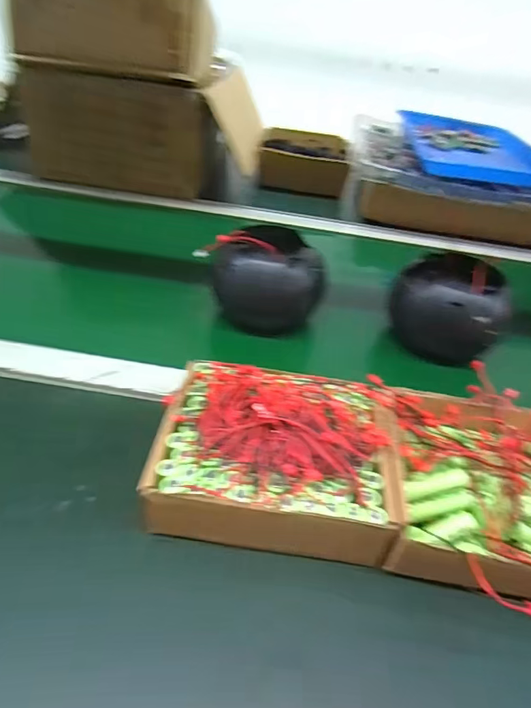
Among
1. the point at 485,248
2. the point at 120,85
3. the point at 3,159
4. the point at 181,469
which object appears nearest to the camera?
the point at 181,469

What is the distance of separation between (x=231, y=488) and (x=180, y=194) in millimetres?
649

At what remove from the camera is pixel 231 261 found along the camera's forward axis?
19.21 inches

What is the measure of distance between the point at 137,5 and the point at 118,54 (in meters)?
0.07

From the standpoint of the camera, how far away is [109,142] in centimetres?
79.3

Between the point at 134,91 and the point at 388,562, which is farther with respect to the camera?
the point at 134,91

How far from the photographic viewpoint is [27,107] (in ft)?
2.50

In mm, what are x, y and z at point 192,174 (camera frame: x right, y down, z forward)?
(-126, -310, 785)

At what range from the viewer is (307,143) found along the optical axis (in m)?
1.04

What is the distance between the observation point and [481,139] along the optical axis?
92.3 centimetres

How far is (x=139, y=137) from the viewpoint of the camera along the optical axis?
0.78m

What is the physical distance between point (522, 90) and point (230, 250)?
2.636 ft

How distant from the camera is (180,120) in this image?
0.73 metres

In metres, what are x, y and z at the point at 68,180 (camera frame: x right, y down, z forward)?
(-0.366, -0.322, 0.845)

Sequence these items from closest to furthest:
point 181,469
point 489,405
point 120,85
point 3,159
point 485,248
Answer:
point 181,469 → point 489,405 → point 120,85 → point 485,248 → point 3,159

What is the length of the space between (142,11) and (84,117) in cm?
19.9

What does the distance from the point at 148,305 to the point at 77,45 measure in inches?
16.58

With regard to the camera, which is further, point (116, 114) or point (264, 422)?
point (116, 114)

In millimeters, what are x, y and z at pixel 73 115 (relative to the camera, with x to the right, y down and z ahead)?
(-324, -402, 767)

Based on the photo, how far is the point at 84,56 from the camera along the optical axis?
69.8 cm

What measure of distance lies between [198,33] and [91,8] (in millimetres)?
154

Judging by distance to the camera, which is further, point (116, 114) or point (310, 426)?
point (116, 114)

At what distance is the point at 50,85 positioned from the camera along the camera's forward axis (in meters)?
0.73
